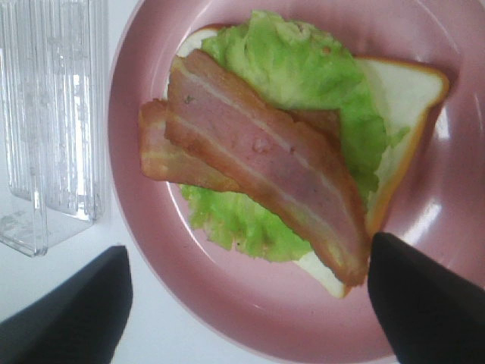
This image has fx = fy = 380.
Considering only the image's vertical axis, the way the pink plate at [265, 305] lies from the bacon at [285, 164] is down.
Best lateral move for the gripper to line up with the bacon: right.
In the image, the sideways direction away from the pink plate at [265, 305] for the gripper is left.
